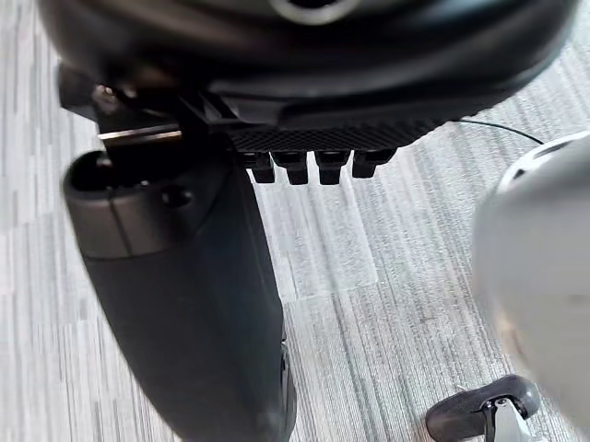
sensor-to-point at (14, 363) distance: 0.876 meters
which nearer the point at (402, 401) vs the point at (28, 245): the point at (402, 401)
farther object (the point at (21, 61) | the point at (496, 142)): the point at (21, 61)
